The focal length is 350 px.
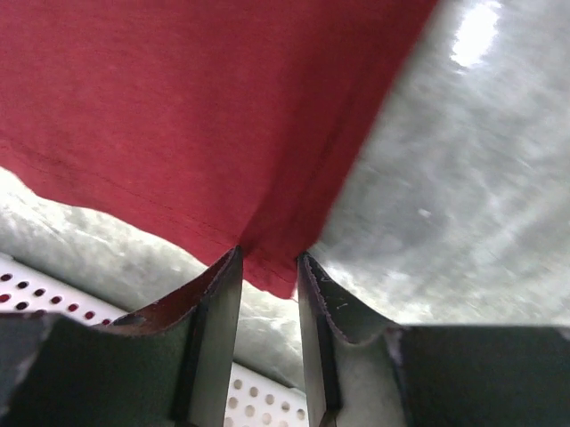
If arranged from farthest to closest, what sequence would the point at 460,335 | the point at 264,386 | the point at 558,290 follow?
1. the point at 264,386
2. the point at 558,290
3. the point at 460,335

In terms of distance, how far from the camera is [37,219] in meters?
0.193

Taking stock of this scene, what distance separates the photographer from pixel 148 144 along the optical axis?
5.23 inches

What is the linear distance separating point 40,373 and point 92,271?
8.16 inches

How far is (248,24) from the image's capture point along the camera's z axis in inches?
3.71

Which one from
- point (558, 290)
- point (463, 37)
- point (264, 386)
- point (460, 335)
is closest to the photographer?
point (460, 335)

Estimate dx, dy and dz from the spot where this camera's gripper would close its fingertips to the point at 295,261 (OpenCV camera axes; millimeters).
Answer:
(11, 2, 3)

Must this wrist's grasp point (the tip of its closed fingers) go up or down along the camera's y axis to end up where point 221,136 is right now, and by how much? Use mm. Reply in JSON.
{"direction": "up", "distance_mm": 45}

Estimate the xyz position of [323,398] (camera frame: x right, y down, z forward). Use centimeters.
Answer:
(0.7, 3.3, 6.2)

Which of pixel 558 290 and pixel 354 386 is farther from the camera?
pixel 558 290

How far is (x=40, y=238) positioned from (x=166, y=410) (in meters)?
0.191

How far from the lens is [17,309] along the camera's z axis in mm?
197

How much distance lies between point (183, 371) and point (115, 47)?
0.101m

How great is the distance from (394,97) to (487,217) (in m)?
0.052

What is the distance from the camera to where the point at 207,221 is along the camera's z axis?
0.499 feet

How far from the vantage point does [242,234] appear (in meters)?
0.150

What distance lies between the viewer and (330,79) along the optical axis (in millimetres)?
98

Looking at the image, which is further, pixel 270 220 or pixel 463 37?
pixel 270 220

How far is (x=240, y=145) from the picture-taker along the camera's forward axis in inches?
4.76

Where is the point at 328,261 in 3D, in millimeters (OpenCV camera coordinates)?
(19, 20, 149)

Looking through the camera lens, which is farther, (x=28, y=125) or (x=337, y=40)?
(x=28, y=125)

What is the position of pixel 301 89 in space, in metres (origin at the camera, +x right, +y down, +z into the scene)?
(0.005, -0.037, 0.102)

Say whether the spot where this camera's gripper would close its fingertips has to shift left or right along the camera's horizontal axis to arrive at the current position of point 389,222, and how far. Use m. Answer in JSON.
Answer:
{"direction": "right", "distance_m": 0.044}

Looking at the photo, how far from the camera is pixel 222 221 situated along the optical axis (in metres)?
0.149

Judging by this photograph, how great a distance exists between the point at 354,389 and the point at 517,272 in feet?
0.360

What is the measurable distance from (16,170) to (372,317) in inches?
6.93

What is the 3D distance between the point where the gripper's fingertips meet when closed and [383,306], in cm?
5.7
